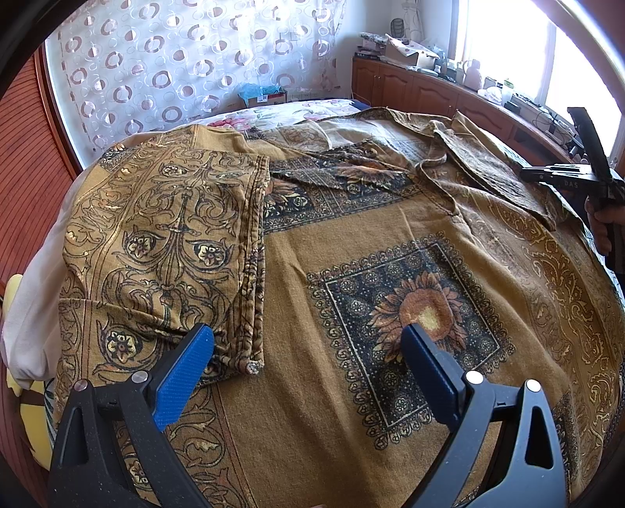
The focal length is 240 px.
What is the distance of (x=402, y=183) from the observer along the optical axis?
175 millimetres

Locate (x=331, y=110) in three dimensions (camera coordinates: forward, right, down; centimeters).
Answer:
(102.6, 12.3, -75.8)

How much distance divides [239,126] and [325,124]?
0.851 m

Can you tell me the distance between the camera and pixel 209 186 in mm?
150

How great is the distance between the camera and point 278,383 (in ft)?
0.325

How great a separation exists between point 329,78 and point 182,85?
1.148 metres

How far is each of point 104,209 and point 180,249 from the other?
0.230 feet

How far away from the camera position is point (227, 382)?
0.323 ft

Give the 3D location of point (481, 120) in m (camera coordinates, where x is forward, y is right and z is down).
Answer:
(0.860, 0.927, -0.754)

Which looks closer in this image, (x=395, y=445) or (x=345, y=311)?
(x=395, y=445)

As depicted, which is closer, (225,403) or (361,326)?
(225,403)

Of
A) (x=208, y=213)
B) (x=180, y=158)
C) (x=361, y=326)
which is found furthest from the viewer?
(x=180, y=158)

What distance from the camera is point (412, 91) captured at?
3.880ft

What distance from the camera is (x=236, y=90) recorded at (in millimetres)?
1403

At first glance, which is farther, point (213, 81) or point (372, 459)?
point (213, 81)

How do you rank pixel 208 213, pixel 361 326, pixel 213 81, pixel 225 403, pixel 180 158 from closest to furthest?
pixel 225 403
pixel 361 326
pixel 208 213
pixel 180 158
pixel 213 81

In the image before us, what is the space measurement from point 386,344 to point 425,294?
1.53 inches

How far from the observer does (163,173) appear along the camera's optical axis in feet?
0.482

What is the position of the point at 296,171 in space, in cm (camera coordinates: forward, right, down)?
(18.7, -0.8, -7.5)

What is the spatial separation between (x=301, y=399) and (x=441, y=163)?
0.744ft

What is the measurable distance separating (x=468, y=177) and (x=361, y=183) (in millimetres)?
122

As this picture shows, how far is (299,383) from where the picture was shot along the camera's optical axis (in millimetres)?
99

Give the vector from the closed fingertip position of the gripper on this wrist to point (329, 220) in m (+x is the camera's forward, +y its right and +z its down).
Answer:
(0.023, 0.015, -0.062)

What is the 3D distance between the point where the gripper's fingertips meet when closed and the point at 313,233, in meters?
0.055

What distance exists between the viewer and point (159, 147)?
0.553 feet

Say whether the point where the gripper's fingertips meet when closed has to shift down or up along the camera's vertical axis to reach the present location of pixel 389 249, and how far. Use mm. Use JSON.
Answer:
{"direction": "up", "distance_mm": 43}

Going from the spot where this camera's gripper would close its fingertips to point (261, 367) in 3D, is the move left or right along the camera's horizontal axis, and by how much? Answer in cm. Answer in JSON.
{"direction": "left", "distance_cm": 2.0}
